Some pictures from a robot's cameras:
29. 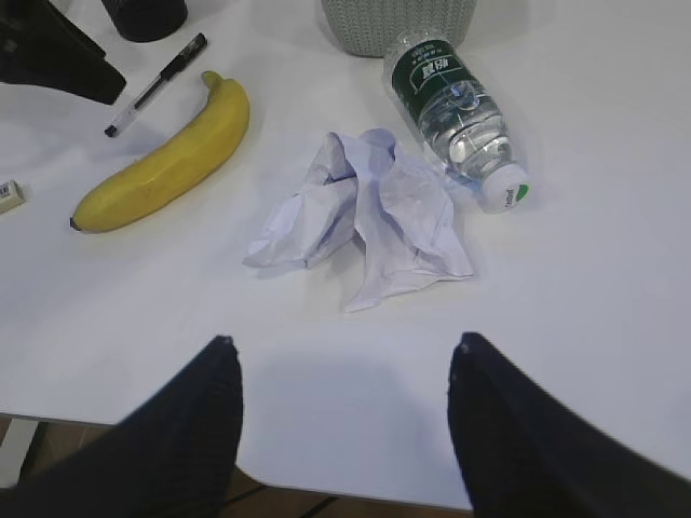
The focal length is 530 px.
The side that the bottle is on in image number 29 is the right.
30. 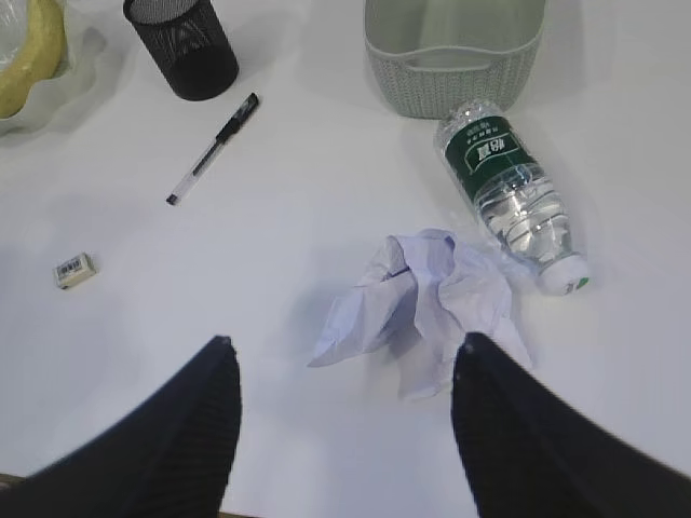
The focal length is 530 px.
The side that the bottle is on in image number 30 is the right.
